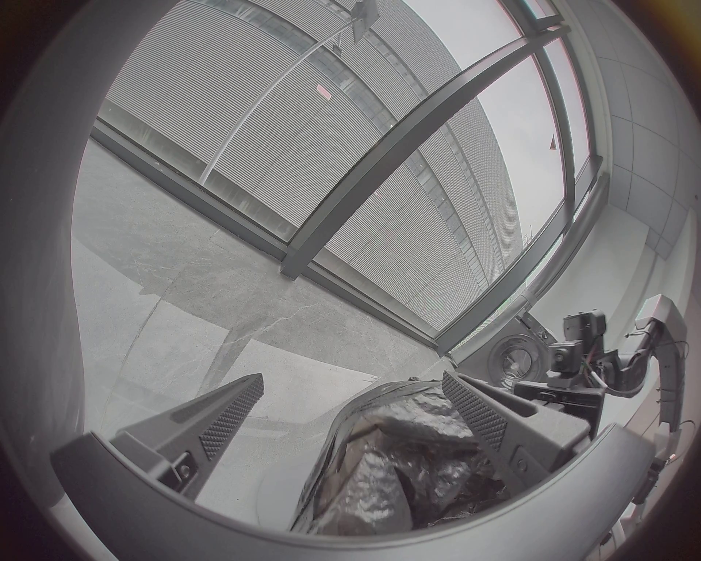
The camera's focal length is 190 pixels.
In this picture, how far from the camera is the point at [500, 296] in centimetres? Number only.

122.0

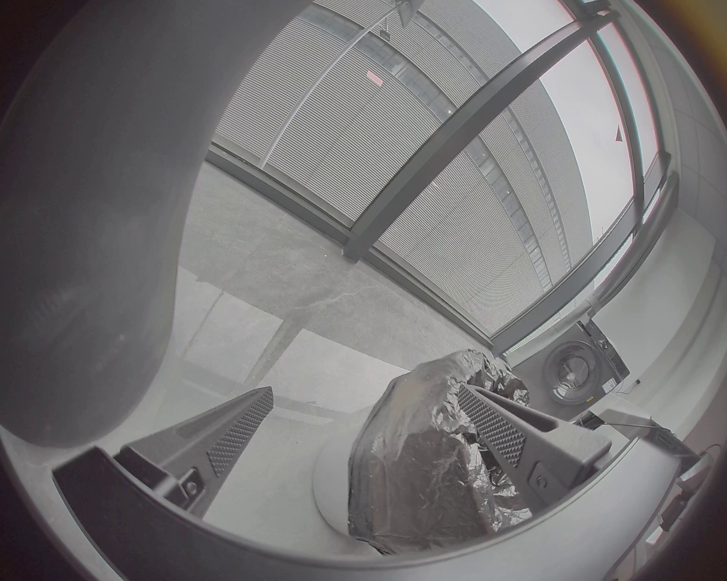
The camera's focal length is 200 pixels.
In this picture, how far from the camera is the point at [204, 271] in centimetres? Number only.

31.1

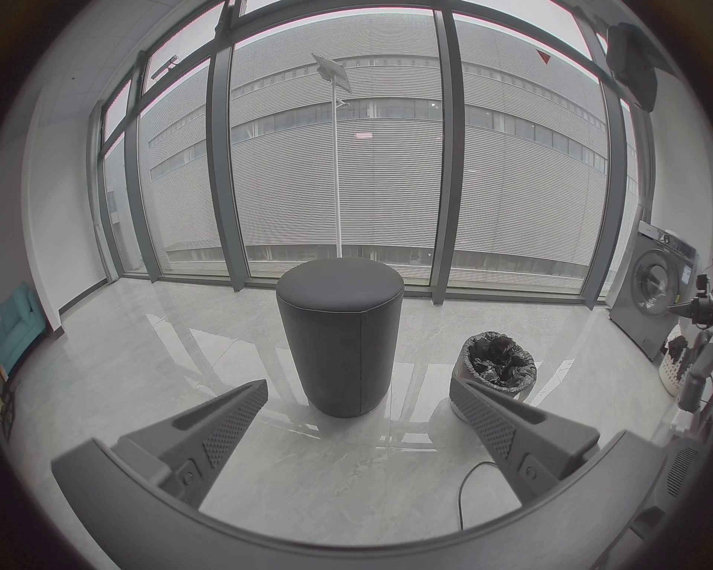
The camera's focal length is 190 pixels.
In this picture, how far from the camera is the point at [317, 273] in centimetres? Number only.

50.3

